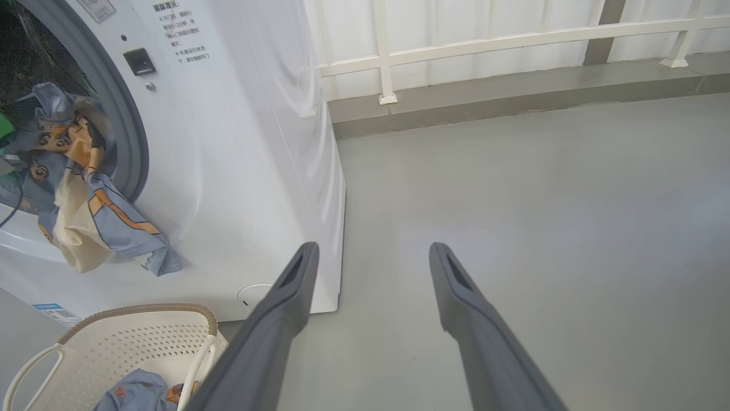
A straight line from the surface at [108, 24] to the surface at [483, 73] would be 1190 mm long.
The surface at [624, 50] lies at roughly 1052 mm from the camera.
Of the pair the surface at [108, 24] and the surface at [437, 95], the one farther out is the surface at [437, 95].
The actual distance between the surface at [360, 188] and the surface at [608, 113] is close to 874 mm.
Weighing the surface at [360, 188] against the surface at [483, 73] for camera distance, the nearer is the surface at [360, 188].
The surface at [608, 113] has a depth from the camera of 903 mm.
